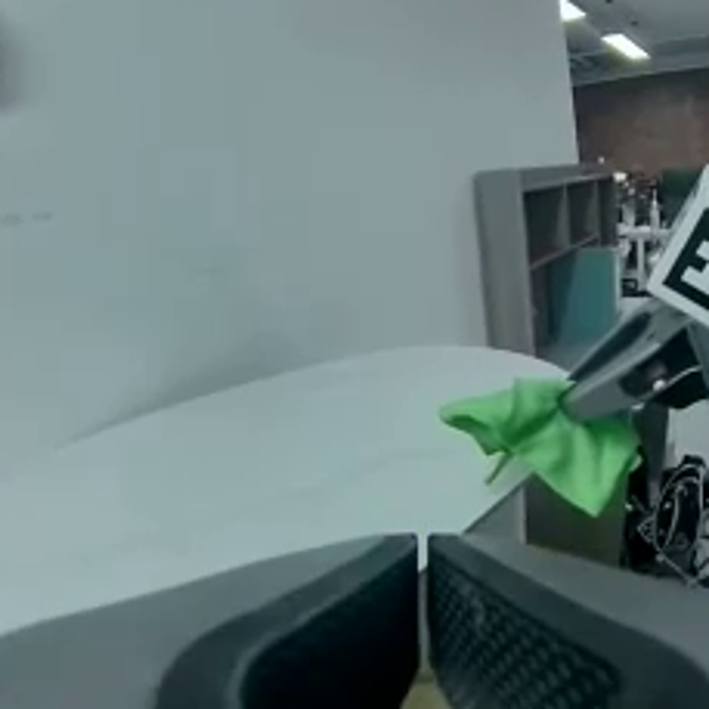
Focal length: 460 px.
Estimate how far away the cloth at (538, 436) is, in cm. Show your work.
Real size ≈ 7.8 cm
Opposite edges: (525, 476), (557, 379)
Size in pixels = sqrt((557 - 525)^2 + (476 - 379)^2) = 102 px
Distance = focal length * real size / size in pixels = 460 * 7.8 / 102 = 35.2 cm
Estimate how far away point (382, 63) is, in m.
0.992
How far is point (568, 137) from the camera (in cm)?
181.8
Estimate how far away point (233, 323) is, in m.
0.766
